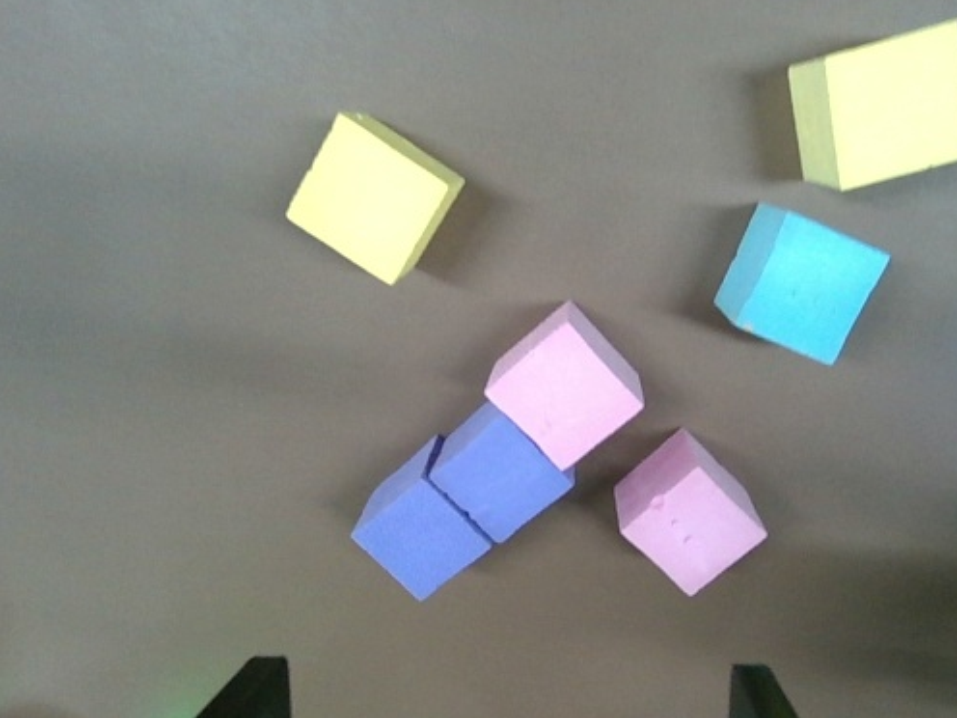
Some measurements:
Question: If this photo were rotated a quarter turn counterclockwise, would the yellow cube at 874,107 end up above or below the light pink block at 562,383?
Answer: Above.

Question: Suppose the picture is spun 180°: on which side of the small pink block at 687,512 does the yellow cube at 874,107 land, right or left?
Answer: Left.

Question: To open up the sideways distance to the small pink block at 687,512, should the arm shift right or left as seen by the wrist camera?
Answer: Left.

